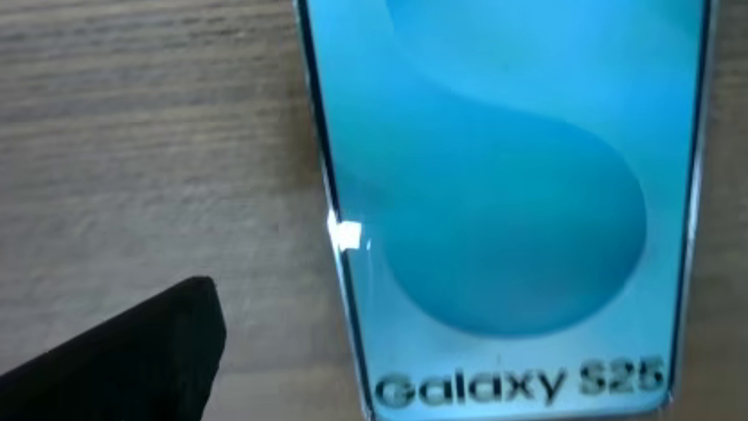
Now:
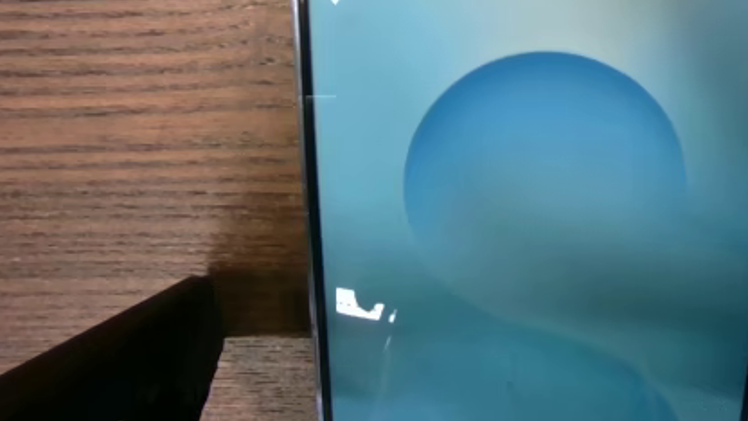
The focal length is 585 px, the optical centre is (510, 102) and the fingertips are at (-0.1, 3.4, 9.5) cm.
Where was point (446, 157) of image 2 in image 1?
out of view
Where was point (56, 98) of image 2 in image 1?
out of view
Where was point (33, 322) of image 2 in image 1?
[52, 161]
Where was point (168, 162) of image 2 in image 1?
out of view
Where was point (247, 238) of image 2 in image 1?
[243, 61]
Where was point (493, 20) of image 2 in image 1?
out of view
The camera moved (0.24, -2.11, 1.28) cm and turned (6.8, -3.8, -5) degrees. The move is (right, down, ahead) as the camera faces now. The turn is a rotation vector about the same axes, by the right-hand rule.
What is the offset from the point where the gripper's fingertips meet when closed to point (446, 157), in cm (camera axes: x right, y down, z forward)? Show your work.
In image 1: out of view, so can't triangulate
Depth: about 8.7 cm
Right of the camera = (x - centre x) * depth / focal length = (446 - 510) * 8.7 / 585 = -1.0 cm
Down from the camera = (y - centre y) * depth / focal length = (157 - 102) * 8.7 / 585 = 0.8 cm
Offset = (right, down, depth) - fingertips = (-1.0, 0.8, 8.7) - (-0.1, 3.4, 9.5) = (-0.9, -2.6, -0.8) cm
Between the fingers? no
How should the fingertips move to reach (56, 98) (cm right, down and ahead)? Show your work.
In image 1: out of view, so can't triangulate
Depth: about 9.0 cm
Right of the camera = (x - centre x) * depth / focal length = (56 - 510) * 9.0 / 585 = -7.0 cm
Down from the camera = (y - centre y) * depth / focal length = (98 - 102) * 9.0 / 585 = -0.1 cm
Offset = (right, down, depth) - fingertips = (-7.0, -0.1, 9.0) - (-0.1, 3.4, 9.5) = (-6.9, -3.5, -0.5) cm
Between the fingers? no
